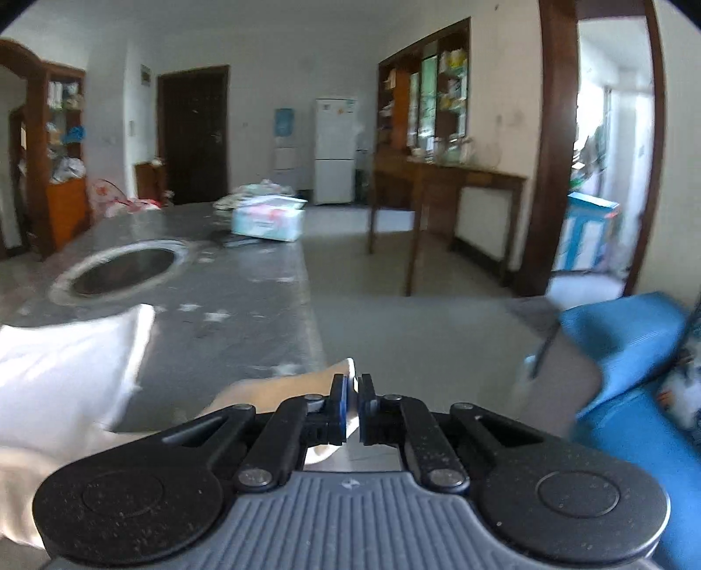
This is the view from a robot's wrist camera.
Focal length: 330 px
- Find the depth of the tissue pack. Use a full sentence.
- The tissue pack has a depth from the camera of 0.60 meters.
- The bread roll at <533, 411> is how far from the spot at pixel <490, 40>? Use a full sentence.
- I don't see a bread roll.
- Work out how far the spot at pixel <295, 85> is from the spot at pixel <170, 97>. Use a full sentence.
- In the real scene, the spot at pixel <295, 85> and the spot at pixel <170, 97> are separated by 1.77 meters, point to point.
